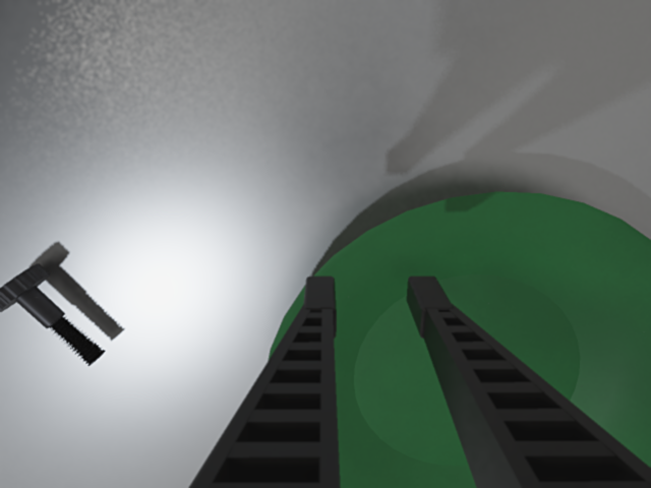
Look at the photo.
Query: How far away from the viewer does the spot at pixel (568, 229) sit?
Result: 6.6 inches.
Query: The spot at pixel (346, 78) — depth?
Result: 6.6 inches.
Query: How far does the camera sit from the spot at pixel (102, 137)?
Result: 6.9 inches.
